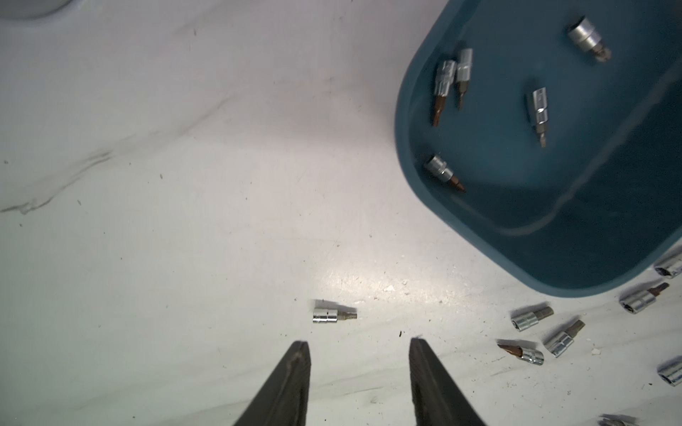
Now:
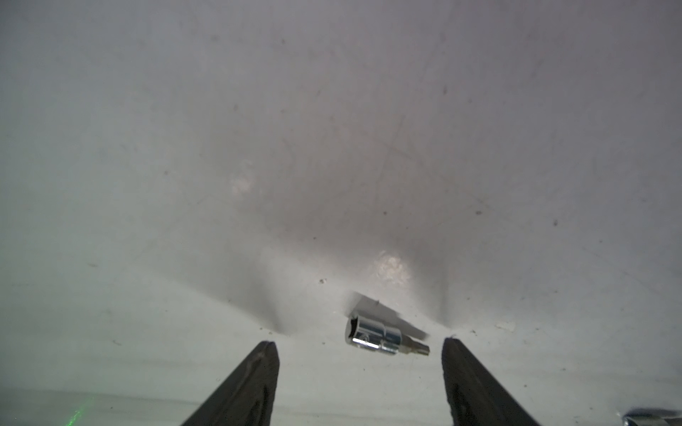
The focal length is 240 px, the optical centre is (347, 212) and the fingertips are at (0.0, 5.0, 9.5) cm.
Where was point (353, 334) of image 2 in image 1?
[313, 318]
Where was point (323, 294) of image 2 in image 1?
[298, 305]
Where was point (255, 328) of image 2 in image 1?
[278, 335]
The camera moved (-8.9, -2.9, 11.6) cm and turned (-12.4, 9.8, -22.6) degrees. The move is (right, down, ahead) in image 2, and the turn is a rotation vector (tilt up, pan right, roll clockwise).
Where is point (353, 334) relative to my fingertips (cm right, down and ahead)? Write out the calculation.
Same point in image 1: (313, 318)
Lens distortion: small
With the camera's turn undone = (313, 318) rotated by (12.4, -9.8, 22.6) degrees = (246, 237)
Shift in x = 246 − 353 = -107 px
Pixels from centre = 246 − 347 = -101 px
Depth = (focal length × move right − pixels from centre × move ahead) / shift = (240 × (-8.9) − (-101) × 11.6) / (-107) = (-2136 − (-1171.6)) / (-107) = -964.4 / (-107) = 9.0 cm
Right of the camera ≈ 0.2 cm
Down from the camera ≈ 4.3 cm
Offset = (right, down, depth) − fingertips = (0.2, 4.3, 9.0) − (0.0, 5.0, 9.5) = (0.2, -0.7, -0.5) cm
Between the fingers? yes
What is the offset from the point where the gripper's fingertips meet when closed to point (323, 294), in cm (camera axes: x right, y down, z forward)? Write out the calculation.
Same point in image 1: (298, 305)
Lens distortion: small
With the camera's turn undone = (298, 305) rotated by (12.4, -9.8, 22.6) degrees = (235, 220)
Shift in x = 235 − 323 = -88 px
Pixels from centre = 235 − 347 = -112 px
Depth = (focal length × move right − pixels from centre × move ahead) / shift = (240 × (-8.9) − (-112) × 11.6) / (-88) = (-2136 − (-1299.2)) / (-88) = -836.8 / (-88) = 9.5 cm
Right of the camera ≈ -1.0 cm
Down from the camera ≈ 3.0 cm
Offset = (right, down, depth) − fingertips = (-1.0, 3.0, 9.5) − (0.0, 5.0, 9.5) = (-1.0, -2.0, 0.0) cm
Between the fingers? maybe
